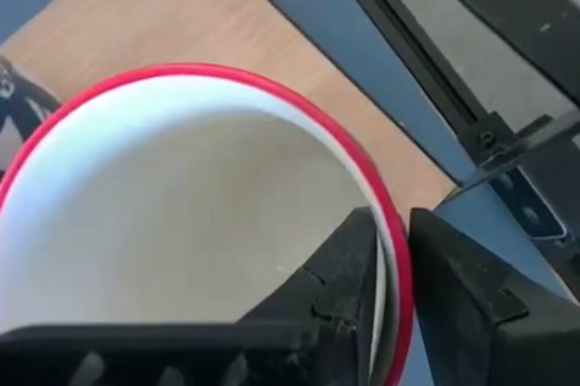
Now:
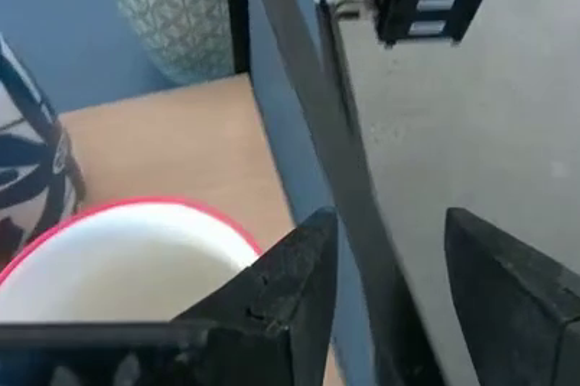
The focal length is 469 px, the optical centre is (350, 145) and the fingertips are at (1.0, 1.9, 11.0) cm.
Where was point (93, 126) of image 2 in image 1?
[38, 45]
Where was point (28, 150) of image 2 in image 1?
out of view
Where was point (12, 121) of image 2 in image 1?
out of view
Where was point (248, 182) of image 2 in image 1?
[233, 18]
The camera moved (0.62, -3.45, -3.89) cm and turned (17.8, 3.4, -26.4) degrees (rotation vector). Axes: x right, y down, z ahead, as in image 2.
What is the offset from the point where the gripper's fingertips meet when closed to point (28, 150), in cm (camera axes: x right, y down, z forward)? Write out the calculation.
Same point in image 1: out of view, so can't triangulate
Depth by eye ≈ 17.8 cm
Right of the camera ≈ -12.4 cm
Down from the camera ≈ 0.2 cm
From the fingertips = (right, down, depth) - fingertips = (-12.4, 0.2, 17.8) - (1.0, 1.9, 11.0) = (-13.4, -1.7, 6.8) cm
Would the fingertips close on that exact spot? no
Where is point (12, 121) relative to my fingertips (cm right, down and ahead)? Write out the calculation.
Same point in image 1: out of view, so can't triangulate
Depth by eye ≈ 16.6 cm
Right of the camera = (x - centre x) · depth / focal length = (12 - 350) · 16.6 / 469 = -12.0 cm
Down from the camera = (y - centre y) · depth / focal length = (121 - 145) · 16.6 / 469 = -0.8 cm
From the fingertips = (right, down, depth) - fingertips = (-12.0, -0.8, 16.6) - (1.0, 1.9, 11.0) = (-13.0, -2.7, 5.6) cm
Would the fingertips close on that exact spot? no
